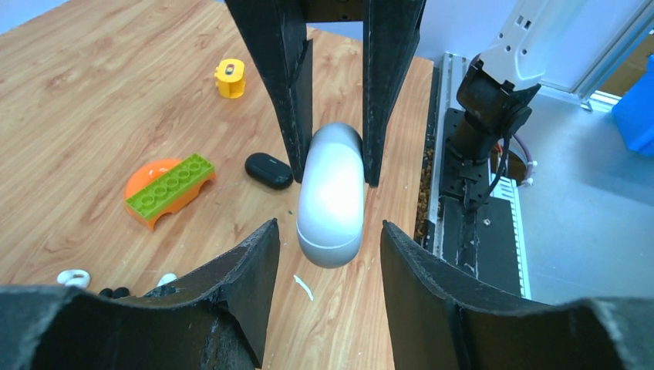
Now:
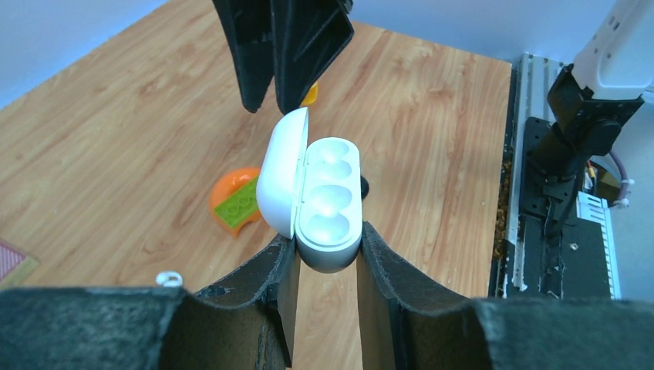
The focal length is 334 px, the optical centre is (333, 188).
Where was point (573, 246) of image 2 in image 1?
[486, 221]
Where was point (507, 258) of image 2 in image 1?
[427, 236]
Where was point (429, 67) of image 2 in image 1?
[357, 63]
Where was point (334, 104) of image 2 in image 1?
[261, 97]
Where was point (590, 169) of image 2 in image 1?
[501, 153]
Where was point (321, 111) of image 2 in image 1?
[247, 105]
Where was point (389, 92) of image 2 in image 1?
[317, 86]
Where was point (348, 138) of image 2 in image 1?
[275, 130]
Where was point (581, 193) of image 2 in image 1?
[494, 175]
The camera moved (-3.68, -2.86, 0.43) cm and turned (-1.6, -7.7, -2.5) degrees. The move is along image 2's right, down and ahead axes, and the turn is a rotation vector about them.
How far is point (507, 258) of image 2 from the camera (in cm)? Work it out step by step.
Same point in image 1: (427, 236)
Lens distortion: small
Without the rotation = (427, 236) rotated by (1.6, 7.7, 2.5) degrees = (475, 234)
Disparity in x = 475 - 507 = -32 px
Pixels from centre = 475 - 333 = 142 px
Depth = (focal length · move right - pixels from centre · move ahead) / disparity = (334 · (-3.68) - 142 · 0.43) / (-32) = (-1229.12 - 61.06) / (-32) = -1290.18 / (-32) = 40.3 cm
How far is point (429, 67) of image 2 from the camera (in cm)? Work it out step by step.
Same point in image 1: (357, 63)
Lens distortion: small
Without the rotation = (357, 63) rotated by (1.6, 7.7, 2.5) degrees = (409, 52)
Disparity in x = 409 - 429 = -20 px
Pixels from centre = 409 - 333 = 76 px
Depth = (focal length · move right - pixels from centre · move ahead) / disparity = (334 · (-3.68) - 76 · 0.43) / (-20) = (-1229.12 - 32.68) / (-20) = -1261.8 / (-20) = 63.1 cm
